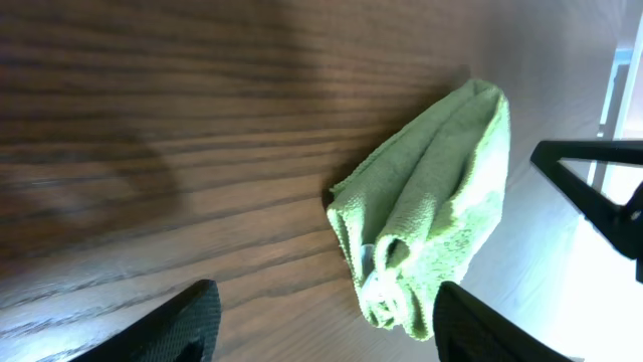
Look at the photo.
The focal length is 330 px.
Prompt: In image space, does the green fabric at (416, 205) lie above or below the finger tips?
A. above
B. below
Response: A.

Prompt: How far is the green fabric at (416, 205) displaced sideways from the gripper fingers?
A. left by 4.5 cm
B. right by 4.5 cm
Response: B.

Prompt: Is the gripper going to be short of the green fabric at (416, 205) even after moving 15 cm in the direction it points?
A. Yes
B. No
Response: B.

